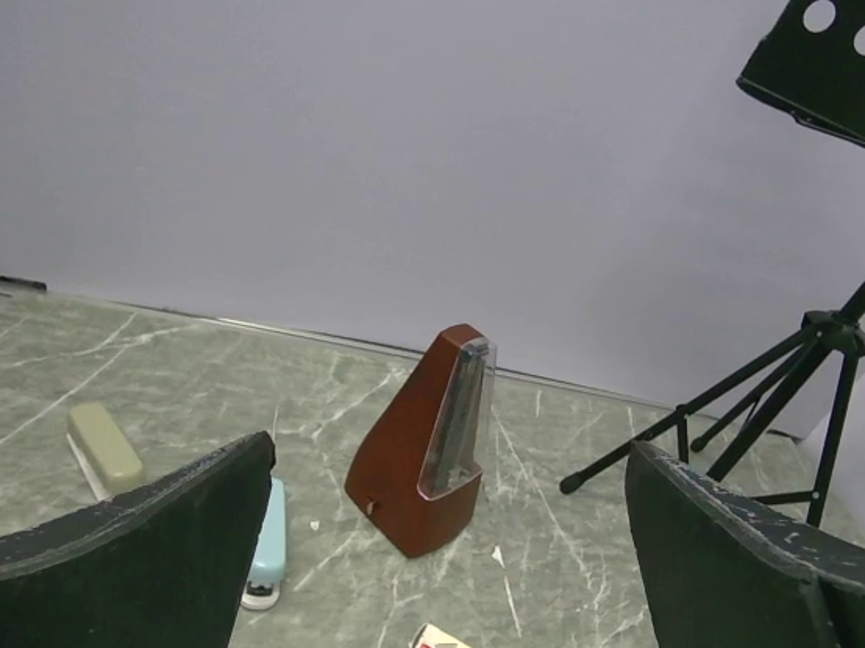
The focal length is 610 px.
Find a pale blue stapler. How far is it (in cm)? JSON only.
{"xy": [266, 573], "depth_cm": 44.7}
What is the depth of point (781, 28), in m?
0.482
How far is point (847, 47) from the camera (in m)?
0.466
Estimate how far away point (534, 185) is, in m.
0.711
